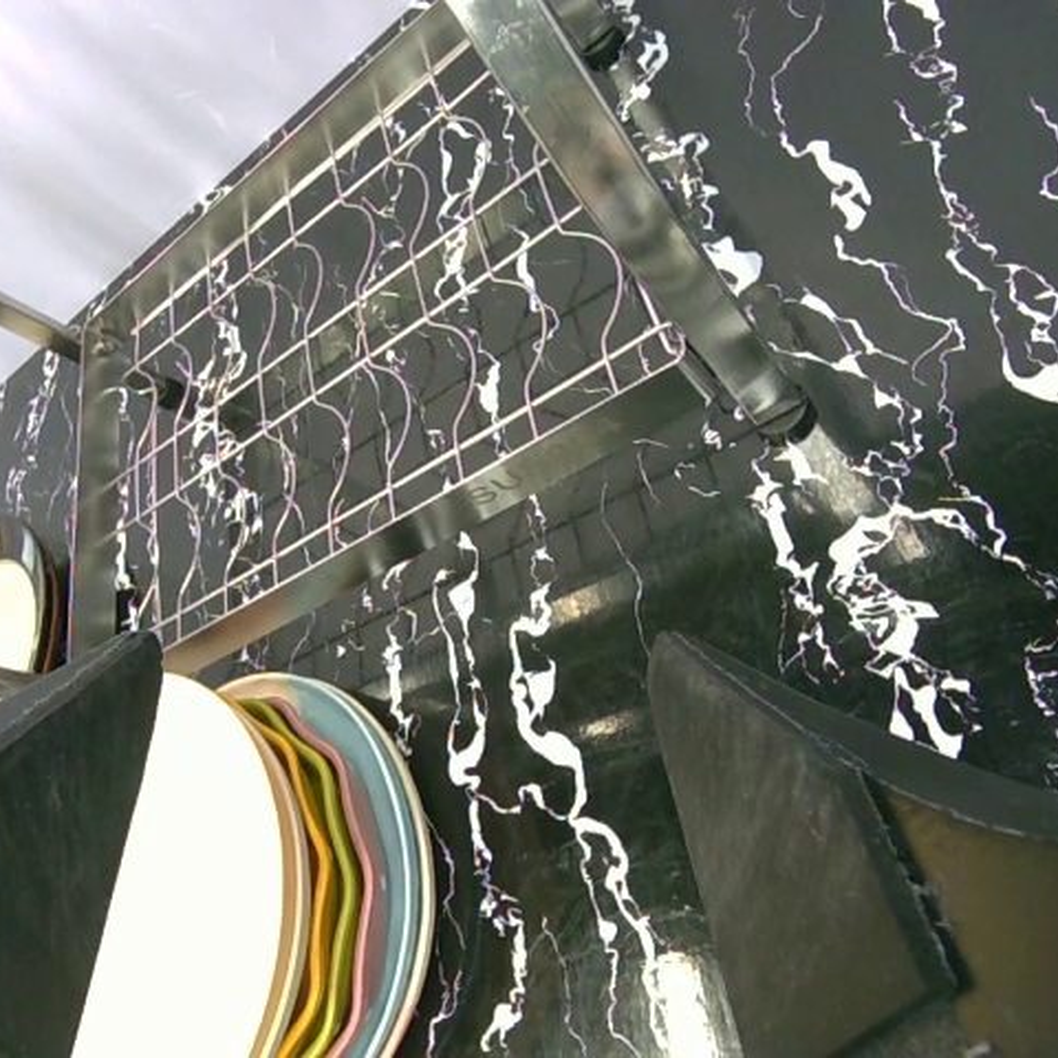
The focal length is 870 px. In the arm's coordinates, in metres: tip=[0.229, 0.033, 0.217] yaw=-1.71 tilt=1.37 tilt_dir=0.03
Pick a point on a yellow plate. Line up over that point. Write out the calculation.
Yellow plate: at (283, 728)
Going straight down, the gripper lands at: (793, 794)
Error right in the image: about -0.196 m
Error up in the image: about 0.042 m
Image right, in the arm's axes = (cos(yaw), sin(yaw)) = (cos(-1.71), sin(-1.71)) = (-0.139, -0.990)
Image up, in the arm's axes = (-sin(yaw), cos(yaw)) = (0.990, -0.139)
Move = error right * image right + error up * image up = -0.196 * (-0.139, -0.990) + 0.042 * (0.990, -0.139) = (0.069, 0.188) m
Goal = tip + move = (0.229, 0.033) + (0.069, 0.188) = (0.298, 0.221) m
Length of the move = sqrt(0.069^2 + 0.188^2) = 0.200 m
Lined up to begin with (within 0.02 m)? 0.200 >= 0.02, so no
